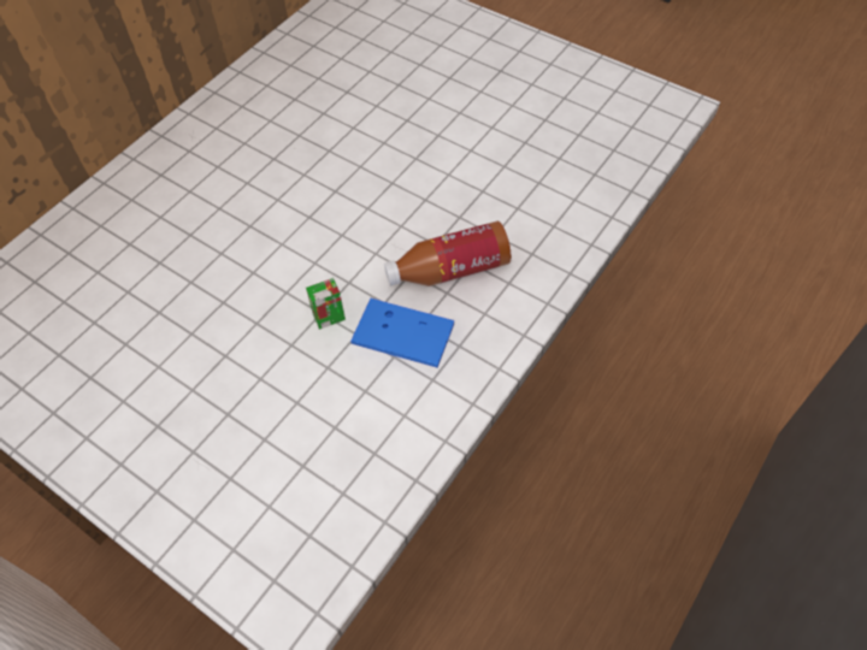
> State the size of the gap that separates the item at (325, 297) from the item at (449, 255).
Approx. 66 millimetres
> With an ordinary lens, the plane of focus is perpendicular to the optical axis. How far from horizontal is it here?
Approx. 33°
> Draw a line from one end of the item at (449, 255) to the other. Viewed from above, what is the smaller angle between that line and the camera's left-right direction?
Approx. 18°
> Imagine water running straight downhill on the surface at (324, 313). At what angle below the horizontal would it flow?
Approx. 90°
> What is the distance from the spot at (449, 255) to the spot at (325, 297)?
Approx. 162 millimetres
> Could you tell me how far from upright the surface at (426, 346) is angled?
Approx. 90°
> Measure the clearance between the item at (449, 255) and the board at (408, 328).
Approx. 21 millimetres
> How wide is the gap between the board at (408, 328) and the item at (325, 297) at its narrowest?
Approx. 19 millimetres
